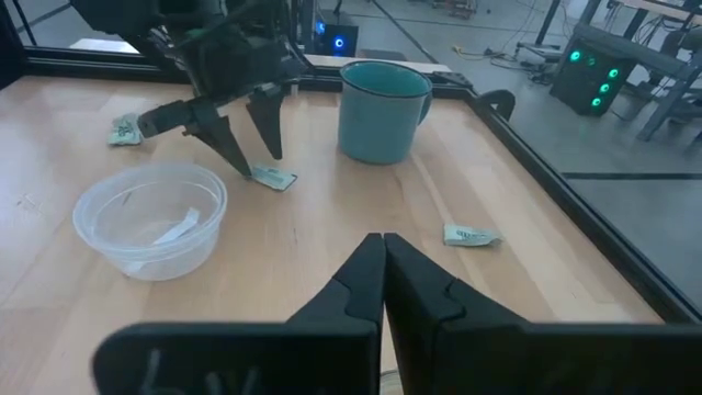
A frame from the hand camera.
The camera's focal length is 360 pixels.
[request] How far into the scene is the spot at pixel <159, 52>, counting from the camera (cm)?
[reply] 54.3 centimetres
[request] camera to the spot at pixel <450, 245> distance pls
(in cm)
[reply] 35.3 centimetres
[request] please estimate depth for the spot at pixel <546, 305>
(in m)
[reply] 0.308 metres
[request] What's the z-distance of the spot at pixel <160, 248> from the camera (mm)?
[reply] 245 millimetres
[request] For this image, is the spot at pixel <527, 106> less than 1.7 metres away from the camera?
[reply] no
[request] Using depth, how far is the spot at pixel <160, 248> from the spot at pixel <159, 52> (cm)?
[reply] 42.5 centimetres
